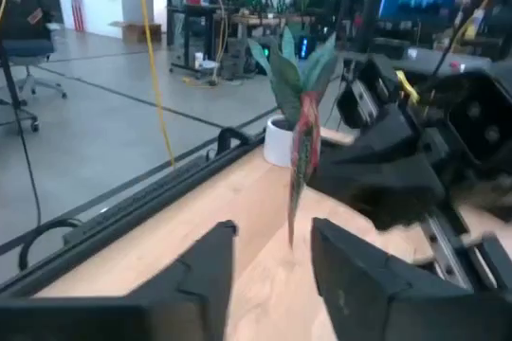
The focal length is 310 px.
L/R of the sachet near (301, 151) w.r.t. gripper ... Right
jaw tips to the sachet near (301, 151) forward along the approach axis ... 5.0 centimeters
